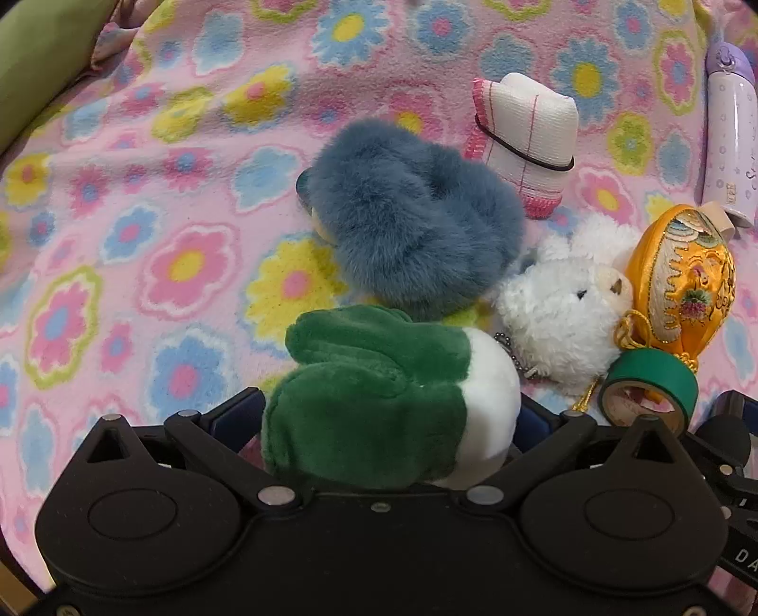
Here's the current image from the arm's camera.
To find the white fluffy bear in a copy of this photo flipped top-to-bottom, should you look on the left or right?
Right.

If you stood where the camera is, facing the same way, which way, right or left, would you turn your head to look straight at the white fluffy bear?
Right.

